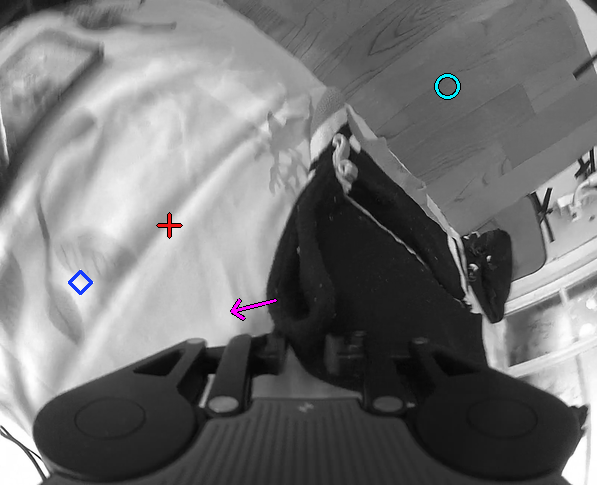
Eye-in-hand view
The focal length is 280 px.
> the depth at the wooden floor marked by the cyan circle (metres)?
about 0.398 m
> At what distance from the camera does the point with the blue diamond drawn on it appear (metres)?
about 0.094 m
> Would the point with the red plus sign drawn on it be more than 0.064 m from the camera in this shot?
yes
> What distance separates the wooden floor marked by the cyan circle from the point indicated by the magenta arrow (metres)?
about 0.527 m
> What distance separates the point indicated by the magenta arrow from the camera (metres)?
about 0.144 m
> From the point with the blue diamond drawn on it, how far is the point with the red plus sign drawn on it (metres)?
about 0.057 m
